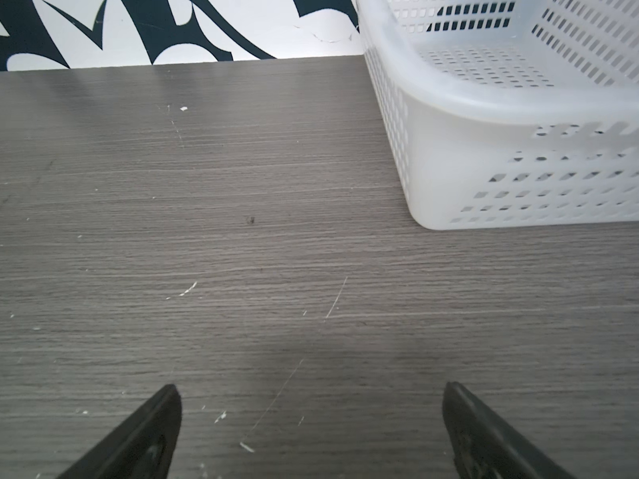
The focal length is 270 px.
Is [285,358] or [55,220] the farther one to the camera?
[55,220]

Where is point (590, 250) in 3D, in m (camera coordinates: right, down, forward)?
(0.168, 0.007, 0.171)

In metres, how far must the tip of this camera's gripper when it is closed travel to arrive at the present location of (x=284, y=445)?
0.046

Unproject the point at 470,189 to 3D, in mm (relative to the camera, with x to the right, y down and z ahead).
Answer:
(76, -24, 137)

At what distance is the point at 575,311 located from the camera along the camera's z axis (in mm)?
150

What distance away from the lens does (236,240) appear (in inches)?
7.33

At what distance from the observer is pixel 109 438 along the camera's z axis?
67 millimetres

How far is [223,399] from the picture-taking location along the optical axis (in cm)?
13.1

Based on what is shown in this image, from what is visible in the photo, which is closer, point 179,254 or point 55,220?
point 179,254

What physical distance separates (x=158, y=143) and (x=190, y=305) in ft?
0.568

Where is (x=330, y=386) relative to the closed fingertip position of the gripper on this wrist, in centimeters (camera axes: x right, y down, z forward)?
(0.8, 1.7, 3.9)

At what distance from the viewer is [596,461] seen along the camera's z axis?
11.5 cm

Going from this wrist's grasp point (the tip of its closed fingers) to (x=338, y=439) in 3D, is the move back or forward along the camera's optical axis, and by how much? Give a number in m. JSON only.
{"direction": "forward", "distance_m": 0.027}

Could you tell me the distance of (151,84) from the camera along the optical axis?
32.3cm

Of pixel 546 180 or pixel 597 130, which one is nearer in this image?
pixel 597 130

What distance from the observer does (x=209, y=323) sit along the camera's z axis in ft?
0.502

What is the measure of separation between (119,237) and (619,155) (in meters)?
0.283

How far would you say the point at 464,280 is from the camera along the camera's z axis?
16.3 cm

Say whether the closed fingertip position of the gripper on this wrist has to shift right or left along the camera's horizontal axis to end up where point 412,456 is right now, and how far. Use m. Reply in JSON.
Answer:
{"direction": "right", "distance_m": 0.043}

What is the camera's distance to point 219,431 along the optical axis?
4.87 inches

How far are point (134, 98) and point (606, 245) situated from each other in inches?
17.45

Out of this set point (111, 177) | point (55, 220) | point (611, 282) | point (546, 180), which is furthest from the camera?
point (111, 177)

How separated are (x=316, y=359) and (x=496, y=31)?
41.8cm

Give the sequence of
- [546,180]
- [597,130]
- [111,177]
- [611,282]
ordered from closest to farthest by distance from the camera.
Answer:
[597,130]
[546,180]
[611,282]
[111,177]

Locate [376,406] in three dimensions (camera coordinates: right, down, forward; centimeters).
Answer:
(2.7, 7.5, 12.8)

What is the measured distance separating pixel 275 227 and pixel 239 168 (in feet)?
0.240

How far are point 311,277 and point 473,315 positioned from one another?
94 mm
